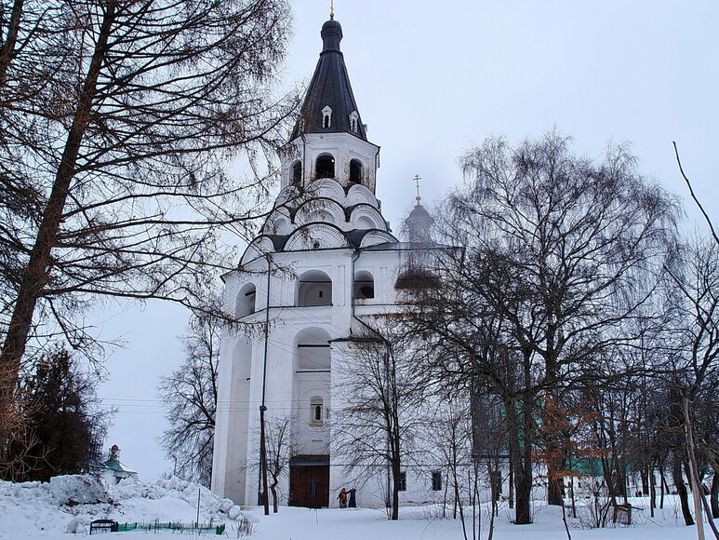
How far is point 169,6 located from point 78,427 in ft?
75.2

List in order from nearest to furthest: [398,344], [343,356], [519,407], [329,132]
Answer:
1. [519,407]
2. [398,344]
3. [343,356]
4. [329,132]

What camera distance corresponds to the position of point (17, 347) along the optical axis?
654 cm

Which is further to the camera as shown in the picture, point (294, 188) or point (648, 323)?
point (648, 323)

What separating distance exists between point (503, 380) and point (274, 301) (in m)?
18.5

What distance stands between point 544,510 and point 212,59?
52.9 ft

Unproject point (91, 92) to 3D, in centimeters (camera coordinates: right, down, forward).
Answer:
(-284, -188, 693)

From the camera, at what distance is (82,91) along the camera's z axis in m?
6.37

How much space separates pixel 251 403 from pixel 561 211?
61.6 ft

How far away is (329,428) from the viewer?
28.6 m

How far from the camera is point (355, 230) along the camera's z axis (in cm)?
3256

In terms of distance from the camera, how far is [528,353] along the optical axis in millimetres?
13711

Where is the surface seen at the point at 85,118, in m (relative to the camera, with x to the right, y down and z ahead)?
(-2.60, -1.43, 6.19)

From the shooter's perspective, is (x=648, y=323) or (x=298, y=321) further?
(x=298, y=321)

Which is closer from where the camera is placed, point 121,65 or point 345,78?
point 121,65

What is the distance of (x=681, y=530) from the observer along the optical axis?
1239 centimetres

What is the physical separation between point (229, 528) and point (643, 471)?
1250 centimetres

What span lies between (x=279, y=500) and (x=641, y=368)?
18.8 meters

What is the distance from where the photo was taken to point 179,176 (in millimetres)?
8016

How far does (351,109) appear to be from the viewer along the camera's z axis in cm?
3646

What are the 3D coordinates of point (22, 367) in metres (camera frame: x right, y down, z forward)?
(-3.20, 0.92, 6.22)

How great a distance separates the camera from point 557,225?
1465cm

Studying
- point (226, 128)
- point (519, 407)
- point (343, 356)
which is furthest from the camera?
point (343, 356)
